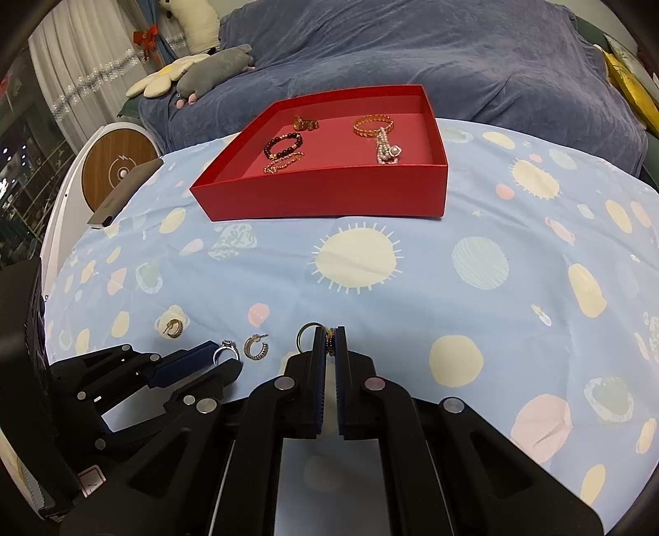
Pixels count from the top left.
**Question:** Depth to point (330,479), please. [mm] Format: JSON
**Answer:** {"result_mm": 104}

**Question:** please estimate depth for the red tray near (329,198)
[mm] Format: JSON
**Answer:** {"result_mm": 199}

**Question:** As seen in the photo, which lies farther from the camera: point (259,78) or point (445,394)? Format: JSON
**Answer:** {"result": "point (259,78)"}

